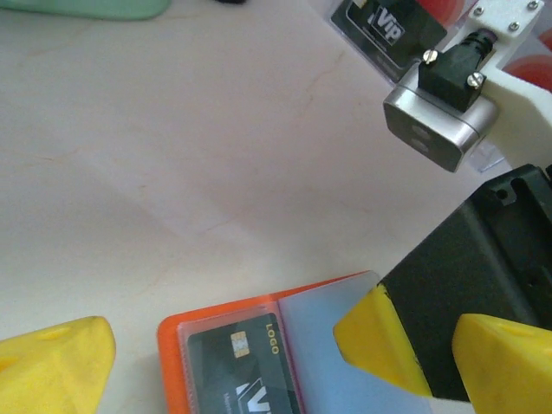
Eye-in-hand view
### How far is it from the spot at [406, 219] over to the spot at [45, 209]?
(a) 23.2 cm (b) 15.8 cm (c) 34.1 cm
(a) 23.2 cm

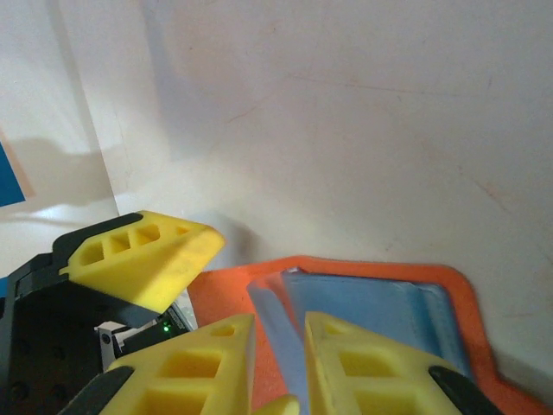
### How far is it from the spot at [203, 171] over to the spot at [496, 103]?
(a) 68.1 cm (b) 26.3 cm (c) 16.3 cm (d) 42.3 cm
(c) 16.3 cm

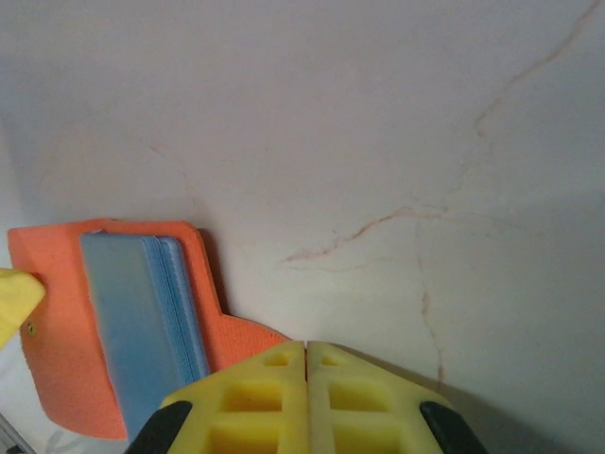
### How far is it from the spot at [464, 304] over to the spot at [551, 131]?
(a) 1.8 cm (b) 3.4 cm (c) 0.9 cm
(b) 3.4 cm

